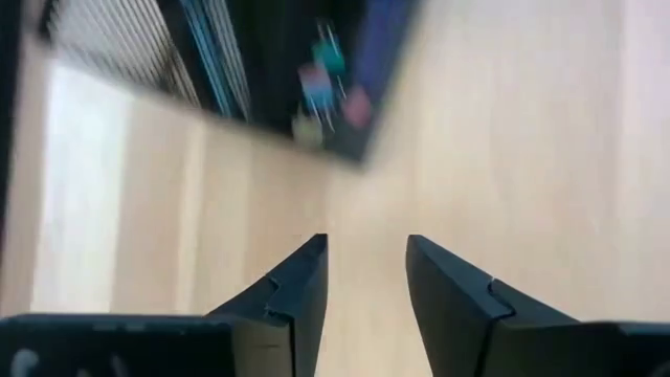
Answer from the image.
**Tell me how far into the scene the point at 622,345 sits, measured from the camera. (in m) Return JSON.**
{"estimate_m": 0.035}

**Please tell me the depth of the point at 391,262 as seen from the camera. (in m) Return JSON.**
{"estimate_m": 0.178}

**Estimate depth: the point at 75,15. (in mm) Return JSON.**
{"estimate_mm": 243}

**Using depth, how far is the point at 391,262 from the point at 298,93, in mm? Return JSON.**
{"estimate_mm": 106}

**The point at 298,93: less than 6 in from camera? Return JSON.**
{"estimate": false}

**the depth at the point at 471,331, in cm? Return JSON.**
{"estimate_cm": 6.8}

